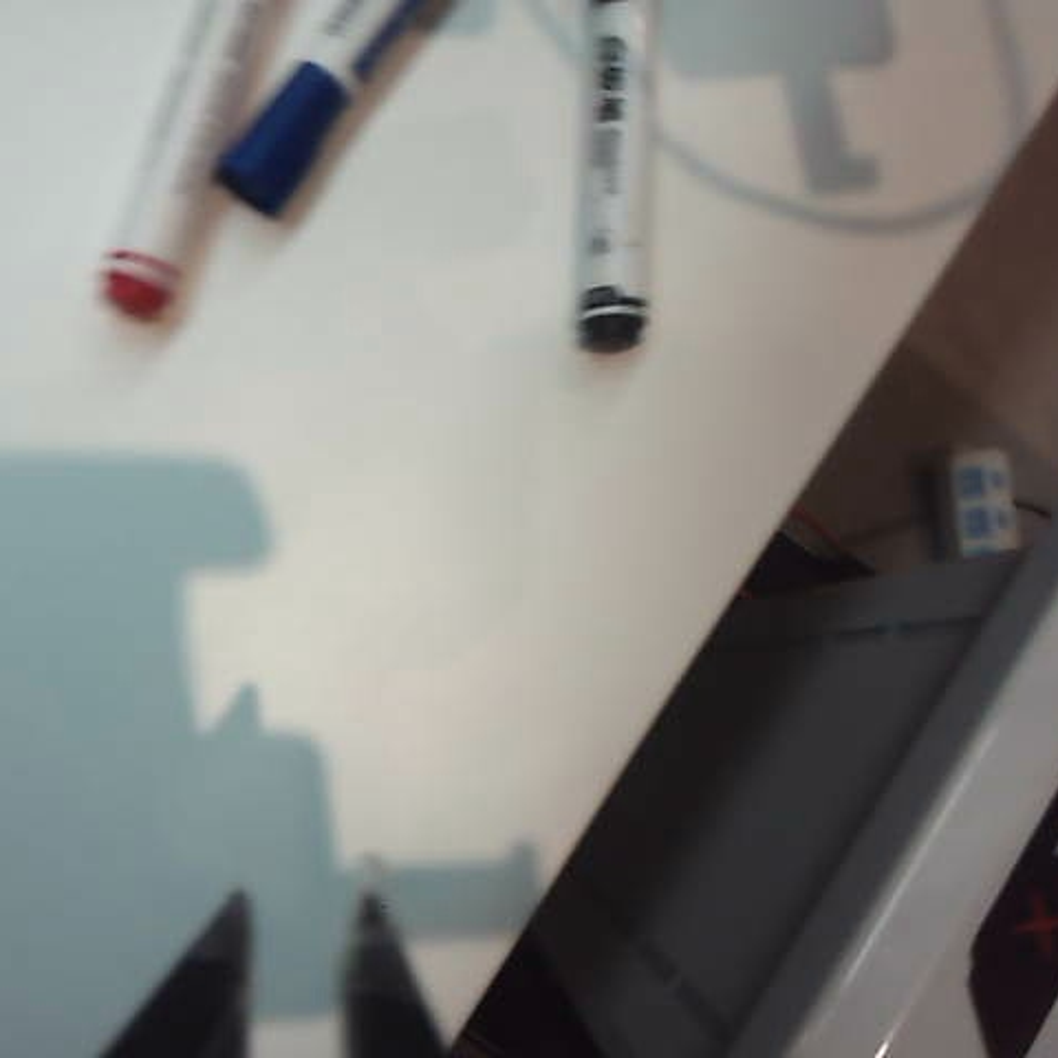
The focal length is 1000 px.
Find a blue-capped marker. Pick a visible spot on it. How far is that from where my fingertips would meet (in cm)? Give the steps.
Where the fingertips would meet: at (302, 932), depth ≈ 9.5 cm
Blue-capped marker: at (265, 166), depth ≈ 22.1 cm
Forward = object depth − fingertip depth = 22.1 − 9.5 = 12.6 cm
Right of the fingertips ≈ -2.0 cm
Down from the fingertips ≈ -11.8 cm
Straight-line distance = √(forward² + right² + down²) = √(12.6² + (-2.0)² + (-11.8)²) = 17.4 cm
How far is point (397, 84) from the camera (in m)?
0.241
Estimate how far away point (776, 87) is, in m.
0.255
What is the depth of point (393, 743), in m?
0.226
